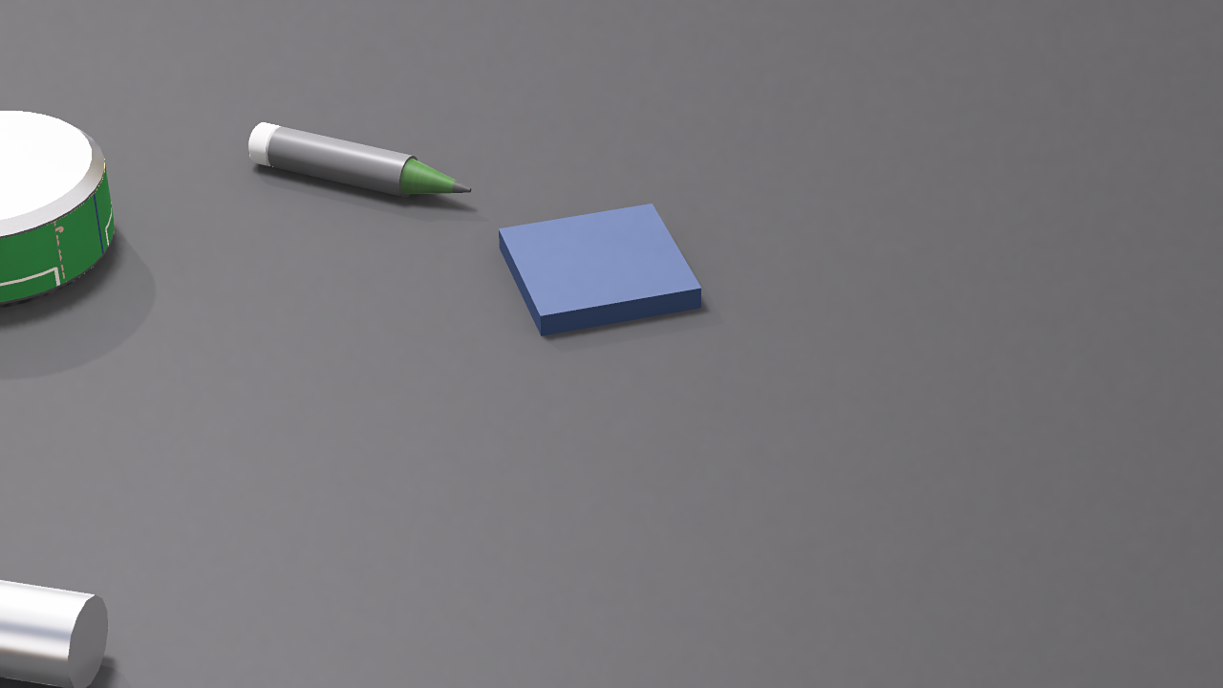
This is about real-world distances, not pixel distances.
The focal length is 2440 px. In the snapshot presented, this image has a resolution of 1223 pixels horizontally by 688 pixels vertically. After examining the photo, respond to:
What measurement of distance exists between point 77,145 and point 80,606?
24.0 cm

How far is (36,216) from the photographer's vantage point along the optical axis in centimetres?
82.9

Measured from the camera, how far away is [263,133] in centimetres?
91.0

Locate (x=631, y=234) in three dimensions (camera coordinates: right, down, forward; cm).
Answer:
(0.7, -3.9, 86.3)

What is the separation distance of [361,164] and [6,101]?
16.4 cm

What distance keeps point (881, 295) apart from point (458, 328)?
0.482ft

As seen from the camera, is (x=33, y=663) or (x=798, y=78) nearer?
(x=33, y=663)

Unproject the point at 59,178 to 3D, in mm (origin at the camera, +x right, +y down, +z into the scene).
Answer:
(-192, -58, 846)

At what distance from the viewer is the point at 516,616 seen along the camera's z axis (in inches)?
27.98

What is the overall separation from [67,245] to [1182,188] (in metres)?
0.404

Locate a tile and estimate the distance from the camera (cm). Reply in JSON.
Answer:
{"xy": [598, 269], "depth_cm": 84.4}

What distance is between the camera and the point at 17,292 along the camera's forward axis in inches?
32.99

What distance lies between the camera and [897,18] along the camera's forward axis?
1012 millimetres

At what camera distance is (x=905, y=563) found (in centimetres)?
72.9

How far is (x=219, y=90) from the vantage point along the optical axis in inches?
38.09

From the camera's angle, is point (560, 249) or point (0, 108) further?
point (0, 108)

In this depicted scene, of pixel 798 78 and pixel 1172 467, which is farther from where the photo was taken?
pixel 798 78

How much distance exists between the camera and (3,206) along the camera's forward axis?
83.1 centimetres
